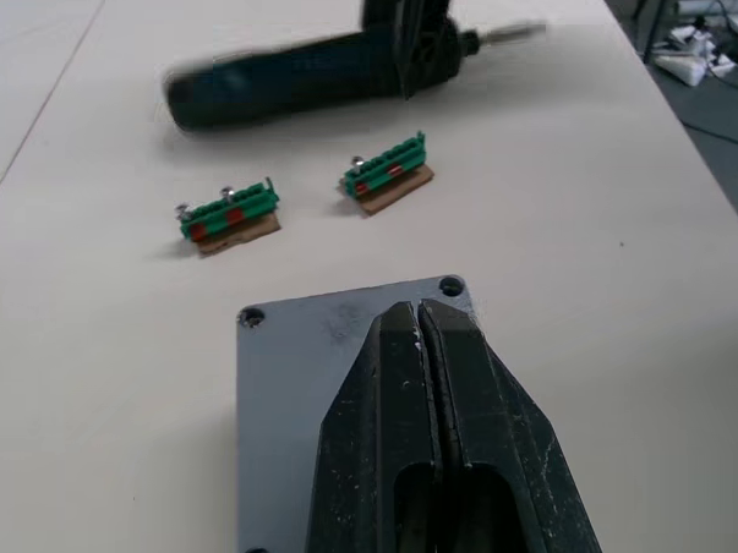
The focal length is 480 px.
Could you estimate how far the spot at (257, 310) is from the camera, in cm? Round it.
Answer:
~15 cm
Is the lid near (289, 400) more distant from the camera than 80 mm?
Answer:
yes
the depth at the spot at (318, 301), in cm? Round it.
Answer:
~14 cm
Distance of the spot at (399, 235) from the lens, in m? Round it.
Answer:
~0.24 m
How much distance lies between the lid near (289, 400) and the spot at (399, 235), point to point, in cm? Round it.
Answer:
~13 cm
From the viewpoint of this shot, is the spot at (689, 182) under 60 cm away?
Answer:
yes
